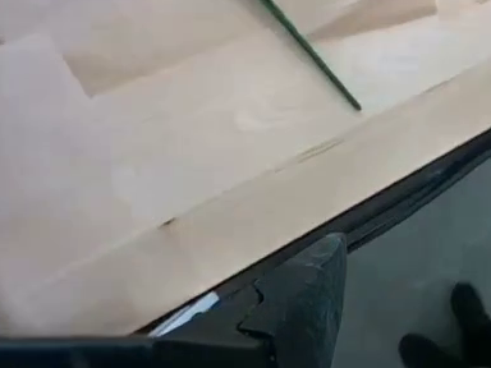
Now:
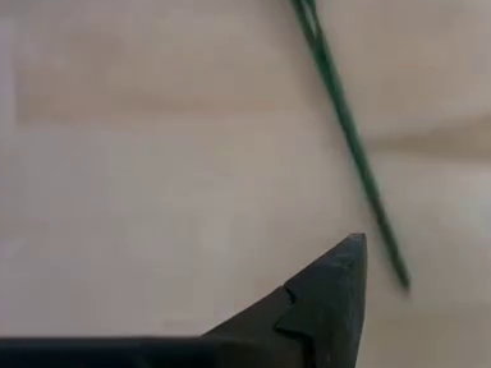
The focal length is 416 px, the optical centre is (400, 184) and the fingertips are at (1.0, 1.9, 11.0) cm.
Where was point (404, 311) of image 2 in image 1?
[362, 123]
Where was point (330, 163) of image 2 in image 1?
[291, 56]
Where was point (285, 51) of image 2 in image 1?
out of view
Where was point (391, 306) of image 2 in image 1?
[354, 123]
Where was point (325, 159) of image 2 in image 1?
[287, 54]
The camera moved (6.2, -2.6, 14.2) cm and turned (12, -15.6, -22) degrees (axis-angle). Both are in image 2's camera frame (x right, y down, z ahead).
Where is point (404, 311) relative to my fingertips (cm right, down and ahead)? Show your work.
Match in image 1: (362, 123)
Lens distortion: small
Corrected for the turn = (362, 123) rotated by (-12, 15.6, 22) degrees = (483, 221)
Shift in y = 221 − 311 = -90 px
Pixels from centre = 221 − 184 = 37 px
Depth = (focal length × move down − pixels from centre × move ahead) / shift = (416 × (-2.6) − 37 × 14.2) / (-90) = (-1081.6 − 525.4) / (-90) = -1607 / (-90) = 17.9 cm
Right of the camera = (x − centre x) × depth / focal length = (404 − 400) × 17.9 / 416 = 0.2 cm
Down from the camera = (y − centre y) × depth / focal length = (311 − 184) × 17.9 / 416 = 5.5 cm
Offset = (right, down, depth) − fingertips = (0.2, 5.5, 17.9) − (1.0, 1.9, 11.0) = (-0.8, 3.6, 6.9) cm
Would closing now pinch that exact spot? no
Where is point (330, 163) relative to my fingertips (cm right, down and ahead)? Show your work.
Match in image 1: (291, 56)
Lens distortion: small
Corrected for the turn = (291, 56) rotated by (-12, 15.6, 22) degrees = (443, 139)
Shift in x = 443 − 330 = 113 px
Pixels from centre = 443 − 400 = 43 px
Depth = (focal length × move right − pixels from centre × move ahead) / shift = (416 × 6.2 − 43 × 14.2) / 113 = (2579.2 − 610.6) / 113 = 1968.6 / 113 = 17.4 cm
Right of the camera = (x − centre x) × depth / focal length = (330 − 400) × 17.4 / 416 = -2.9 cm
Down from the camera = (y − centre y) × depth / focal length = (163 − 184) × 17.4 / 416 = -0.9 cm
Offset = (right, down, depth) − fingertips = (-2.9, -0.9, 17.4) − (1.0, 1.9, 11.0) = (-3.9, -2.8, 6.4) cm
Would closing now pinch that exact spot? no
